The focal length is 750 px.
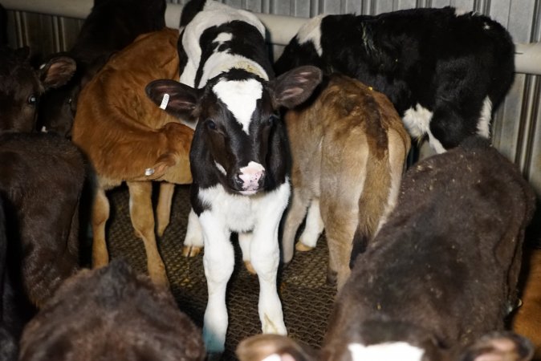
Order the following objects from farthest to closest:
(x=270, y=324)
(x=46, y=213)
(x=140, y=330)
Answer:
(x=270, y=324), (x=46, y=213), (x=140, y=330)

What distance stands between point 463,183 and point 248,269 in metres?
2.43

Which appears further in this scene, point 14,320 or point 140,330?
point 14,320

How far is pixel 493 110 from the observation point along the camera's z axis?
21.2 ft

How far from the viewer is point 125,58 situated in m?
6.45

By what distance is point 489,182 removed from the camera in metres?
3.94

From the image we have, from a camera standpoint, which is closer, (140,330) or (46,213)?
(140,330)

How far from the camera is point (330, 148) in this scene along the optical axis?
16.4 ft

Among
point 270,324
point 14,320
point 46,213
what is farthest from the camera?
point 270,324

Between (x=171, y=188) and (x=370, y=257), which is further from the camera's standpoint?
(x=171, y=188)

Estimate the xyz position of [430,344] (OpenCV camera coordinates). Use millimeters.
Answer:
(614, 629, 2855)

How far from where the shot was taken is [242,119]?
4469mm

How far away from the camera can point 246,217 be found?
479cm

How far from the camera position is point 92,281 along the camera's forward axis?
259cm

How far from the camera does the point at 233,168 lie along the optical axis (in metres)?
4.33

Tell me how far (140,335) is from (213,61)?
3264 millimetres

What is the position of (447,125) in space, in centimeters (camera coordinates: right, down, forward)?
(136, -42, 573)

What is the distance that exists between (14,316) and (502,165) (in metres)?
2.65

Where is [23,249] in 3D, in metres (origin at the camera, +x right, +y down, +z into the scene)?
(-1.36, 0.38, 4.12)

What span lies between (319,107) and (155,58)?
190 centimetres

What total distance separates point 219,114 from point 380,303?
72.7 inches

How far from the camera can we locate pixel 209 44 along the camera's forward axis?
5594mm

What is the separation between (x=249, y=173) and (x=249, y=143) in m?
0.22
